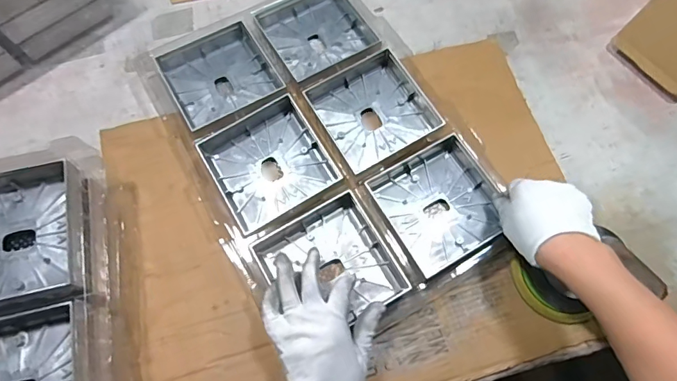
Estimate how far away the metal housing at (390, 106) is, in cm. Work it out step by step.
Endpoints: (329, 134), (415, 85)
Physical size ≈ 12.9 cm
Apparent size = √((415 − 329)² + (134 − 85)²) = 99 px
Focal length ≈ 450 px
Distance from the camera = focal length × physical size ÷ apparent size = 450 × 12.9 ÷ 99 = 58.6 cm
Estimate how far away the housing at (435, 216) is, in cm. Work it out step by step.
Endpoints: (409, 158), (469, 254)
Physical size ≈ 13.5 cm
Apparent size = √((469 − 409)² + (254 − 158)²) = 113 px
Distance from the camera = focal length × physical size ÷ apparent size = 450 × 13.5 ÷ 113 = 53.8 cm
